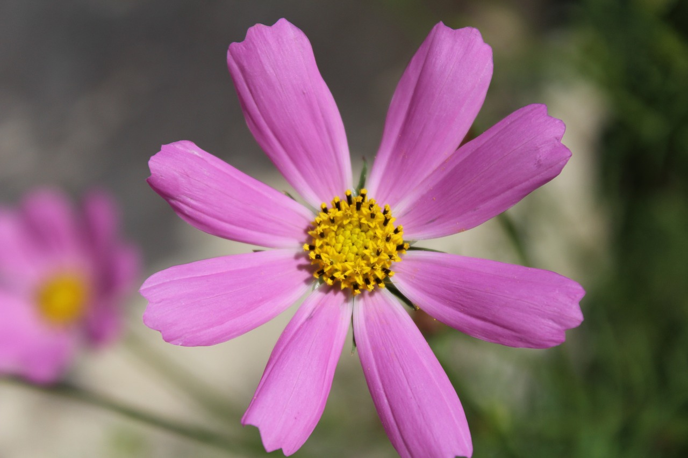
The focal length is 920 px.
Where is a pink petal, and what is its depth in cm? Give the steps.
Pixel: (292, 110)
Edge pixels: (253, 26), (331, 198)
Size in pixels = √((331 - 253)² + (198 - 26)²) = 189 px
Actual size ≈ 2.9 cm
Depth = focal length · actual size / size in pixels = 920 · 2.9 / 189 = 14.1 cm
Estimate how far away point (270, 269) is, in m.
0.14
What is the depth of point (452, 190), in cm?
14.2
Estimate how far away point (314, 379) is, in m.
0.14
